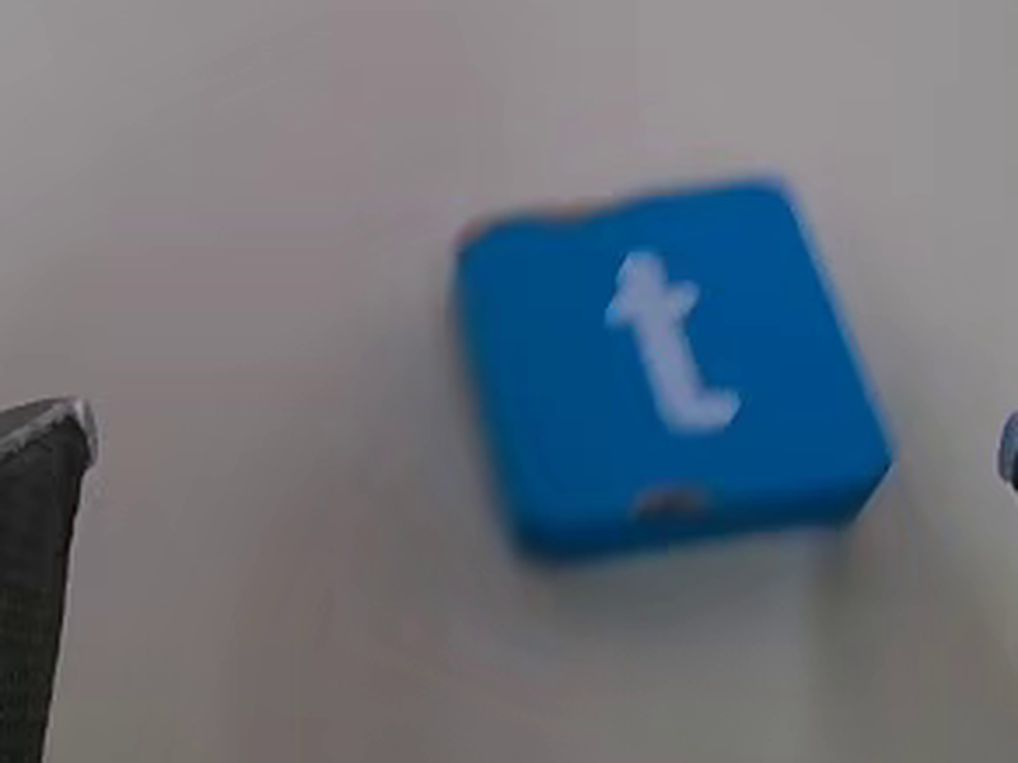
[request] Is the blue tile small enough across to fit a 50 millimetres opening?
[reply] Yes.
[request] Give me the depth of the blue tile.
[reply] 105 millimetres.
